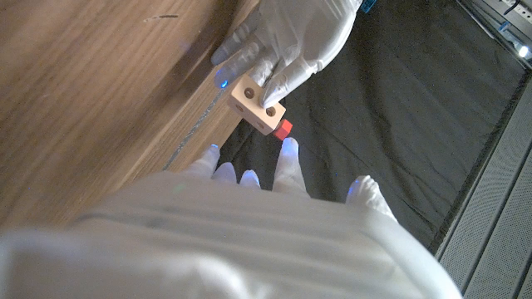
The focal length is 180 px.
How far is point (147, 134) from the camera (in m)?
0.25
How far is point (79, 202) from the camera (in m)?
0.22
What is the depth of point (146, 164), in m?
0.29
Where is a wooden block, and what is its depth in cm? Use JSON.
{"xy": [263, 117], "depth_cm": 20.4}
